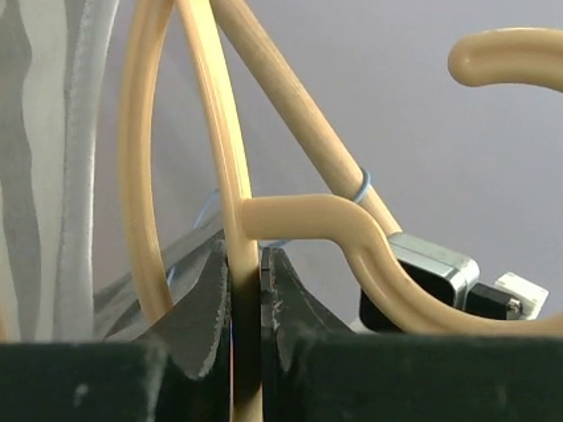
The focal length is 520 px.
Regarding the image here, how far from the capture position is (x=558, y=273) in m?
0.546

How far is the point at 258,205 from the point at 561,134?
0.505m

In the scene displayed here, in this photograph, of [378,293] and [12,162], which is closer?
[378,293]

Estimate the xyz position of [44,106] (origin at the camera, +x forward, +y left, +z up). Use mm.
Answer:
(170, 80, 35)

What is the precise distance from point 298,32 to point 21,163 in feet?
1.552

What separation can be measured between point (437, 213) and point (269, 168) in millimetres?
200

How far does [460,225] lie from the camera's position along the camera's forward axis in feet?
1.866

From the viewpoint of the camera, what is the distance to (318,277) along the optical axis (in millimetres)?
623

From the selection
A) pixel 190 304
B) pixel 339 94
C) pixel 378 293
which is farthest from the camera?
pixel 339 94

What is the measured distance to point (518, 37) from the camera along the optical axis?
0.129 metres

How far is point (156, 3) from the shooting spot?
12.7cm

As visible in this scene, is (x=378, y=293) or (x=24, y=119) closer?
(x=378, y=293)

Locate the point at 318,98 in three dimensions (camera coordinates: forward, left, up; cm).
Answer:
(59.7, -4.2, 13.0)

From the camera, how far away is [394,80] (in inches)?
22.51

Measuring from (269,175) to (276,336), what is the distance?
21.58 inches

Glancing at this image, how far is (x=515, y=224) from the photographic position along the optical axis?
0.553 metres

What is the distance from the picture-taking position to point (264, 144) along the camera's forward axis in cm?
62.6

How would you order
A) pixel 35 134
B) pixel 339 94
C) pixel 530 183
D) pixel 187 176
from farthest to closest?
1. pixel 187 176
2. pixel 339 94
3. pixel 530 183
4. pixel 35 134

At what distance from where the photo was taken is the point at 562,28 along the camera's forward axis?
522 mm

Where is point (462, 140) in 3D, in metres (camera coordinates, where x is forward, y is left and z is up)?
(0.559, -0.193, 0.075)

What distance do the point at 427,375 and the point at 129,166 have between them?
114 millimetres

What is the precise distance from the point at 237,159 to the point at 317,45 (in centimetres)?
50.3

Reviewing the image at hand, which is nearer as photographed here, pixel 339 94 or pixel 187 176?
pixel 339 94
